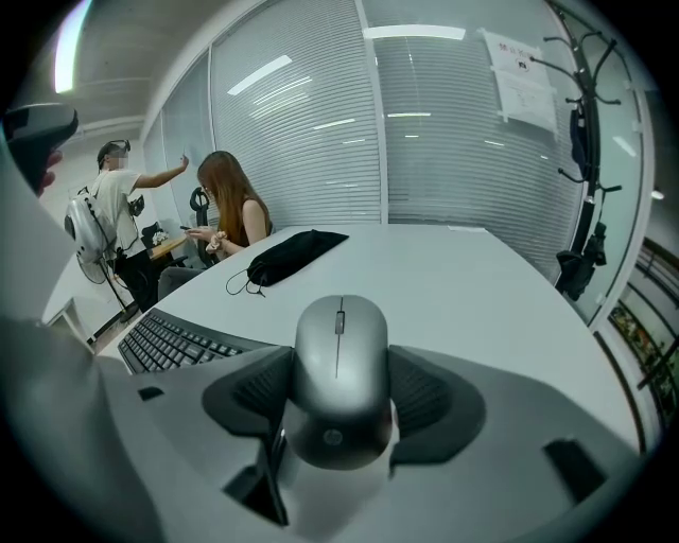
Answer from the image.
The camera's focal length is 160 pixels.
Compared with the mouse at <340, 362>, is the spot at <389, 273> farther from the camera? Yes.
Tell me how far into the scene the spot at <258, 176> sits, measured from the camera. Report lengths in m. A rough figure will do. 0.79 m.
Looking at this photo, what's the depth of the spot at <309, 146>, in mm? 630 mm.
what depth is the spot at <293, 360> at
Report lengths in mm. 87 mm.
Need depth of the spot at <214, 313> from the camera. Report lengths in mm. 273 mm.
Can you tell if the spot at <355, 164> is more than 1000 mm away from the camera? No.
